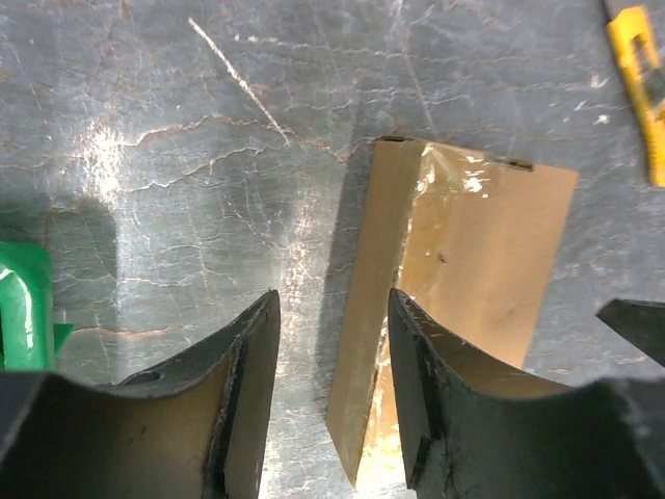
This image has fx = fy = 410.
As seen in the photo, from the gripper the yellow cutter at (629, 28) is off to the right.
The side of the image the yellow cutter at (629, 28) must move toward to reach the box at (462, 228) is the left.
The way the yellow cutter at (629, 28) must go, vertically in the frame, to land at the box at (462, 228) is down.
